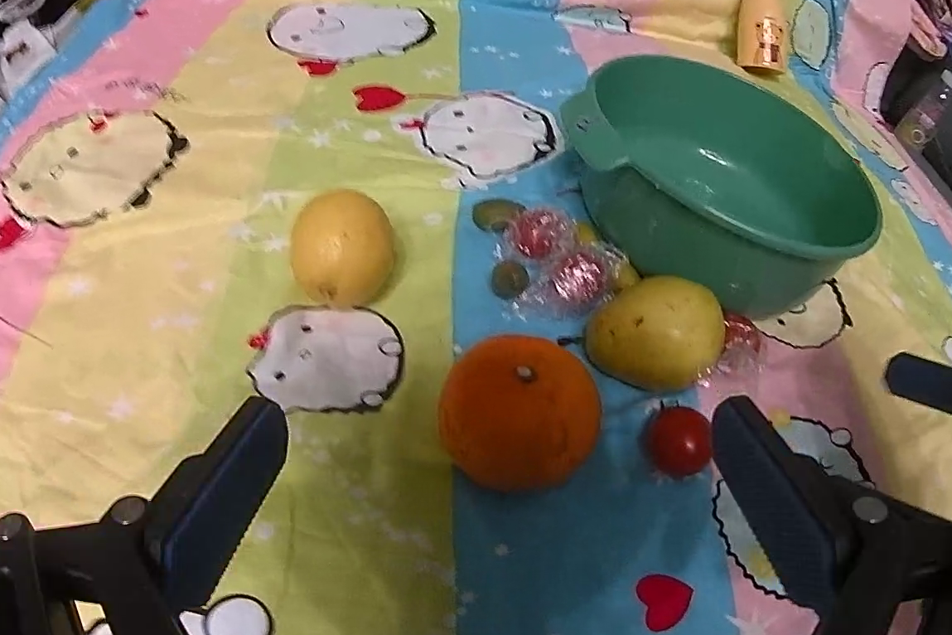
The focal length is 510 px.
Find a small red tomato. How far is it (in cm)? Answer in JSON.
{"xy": [676, 433], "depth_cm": 19.7}
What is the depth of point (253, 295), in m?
0.235
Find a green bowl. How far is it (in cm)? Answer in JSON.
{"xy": [717, 187], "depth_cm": 36.9}
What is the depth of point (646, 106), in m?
0.356
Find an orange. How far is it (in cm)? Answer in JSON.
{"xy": [519, 404], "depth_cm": 17.3}
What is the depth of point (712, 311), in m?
0.220
